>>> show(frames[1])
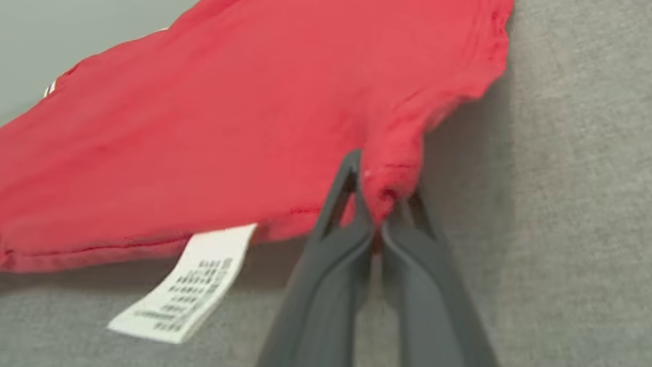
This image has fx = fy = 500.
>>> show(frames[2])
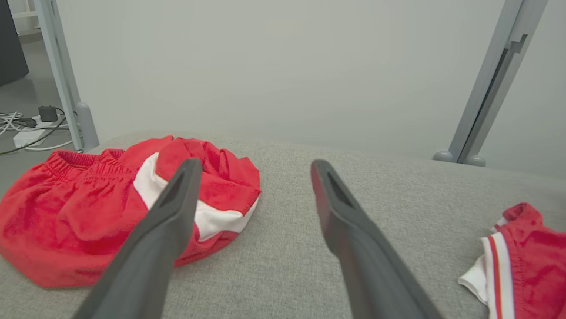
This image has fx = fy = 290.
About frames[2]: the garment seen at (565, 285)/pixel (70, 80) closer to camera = garment seen at (565, 285)
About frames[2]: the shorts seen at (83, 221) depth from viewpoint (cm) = 21.0
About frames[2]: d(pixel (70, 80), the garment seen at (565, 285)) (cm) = 100.3
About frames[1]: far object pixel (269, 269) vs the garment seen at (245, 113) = garment seen at (245, 113)
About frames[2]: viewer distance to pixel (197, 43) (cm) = 63.7
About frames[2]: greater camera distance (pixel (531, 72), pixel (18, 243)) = pixel (531, 72)
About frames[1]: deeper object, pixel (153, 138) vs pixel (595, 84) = pixel (153, 138)
